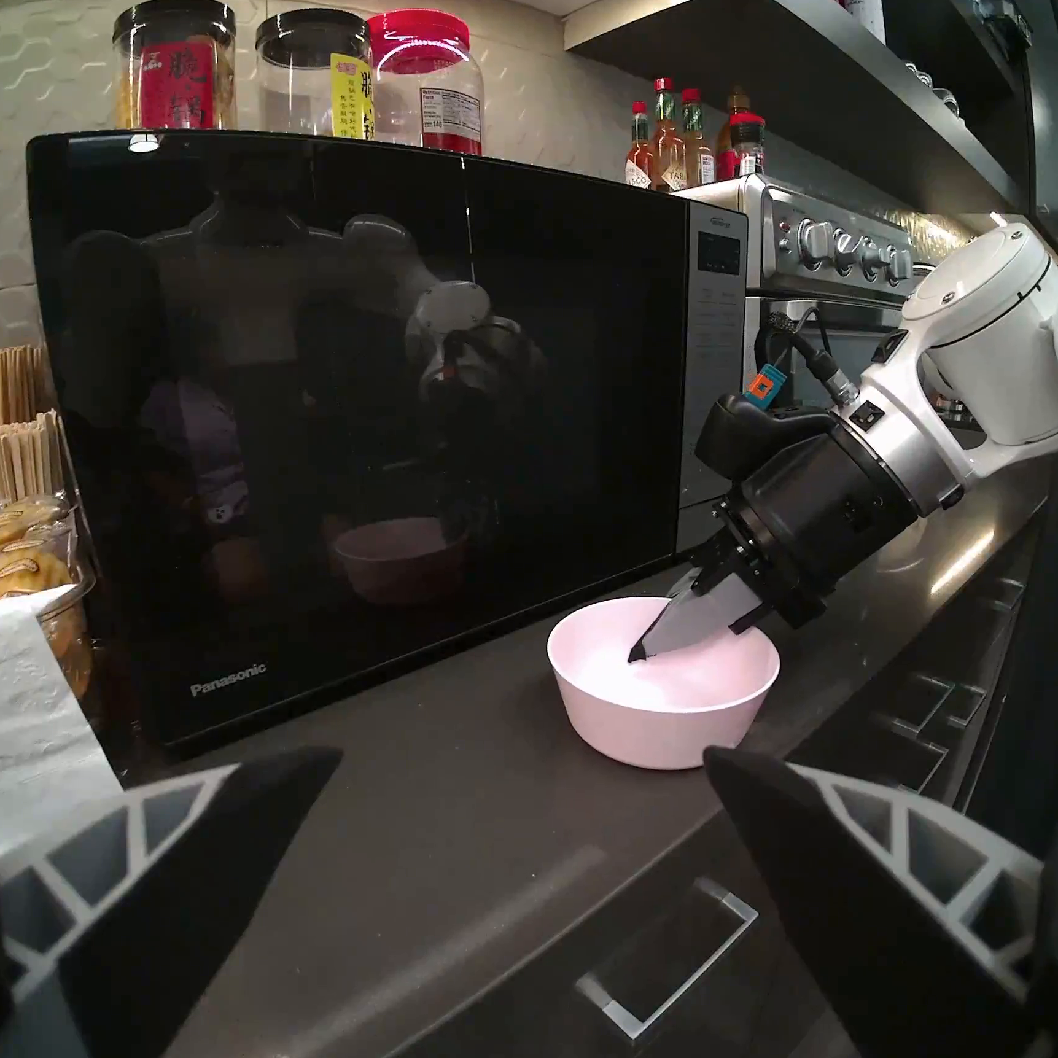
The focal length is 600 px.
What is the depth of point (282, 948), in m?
0.209
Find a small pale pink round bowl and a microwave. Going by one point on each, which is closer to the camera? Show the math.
Small pale pink round bowl: at (651, 714), depth ≈ 27.0 cm
Microwave: at (384, 396), depth ≈ 32.3 cm
Depths: 27.0 < 32.3
Closer: small pale pink round bowl
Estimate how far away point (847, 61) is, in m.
0.680
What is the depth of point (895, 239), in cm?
62.7
